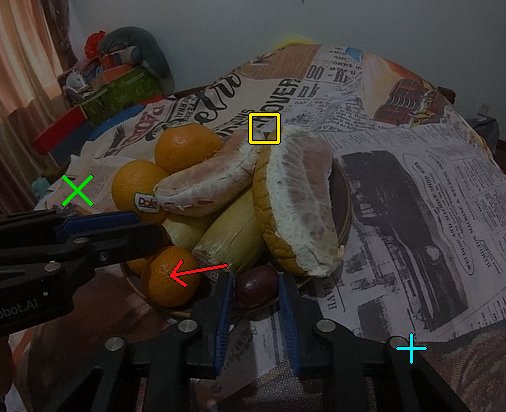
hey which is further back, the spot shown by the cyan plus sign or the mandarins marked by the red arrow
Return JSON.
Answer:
{"value": "mandarins marked by the red arrow"}
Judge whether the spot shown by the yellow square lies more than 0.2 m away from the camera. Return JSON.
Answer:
{"value": true}
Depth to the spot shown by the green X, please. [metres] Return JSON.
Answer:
{"value_m": 0.327}
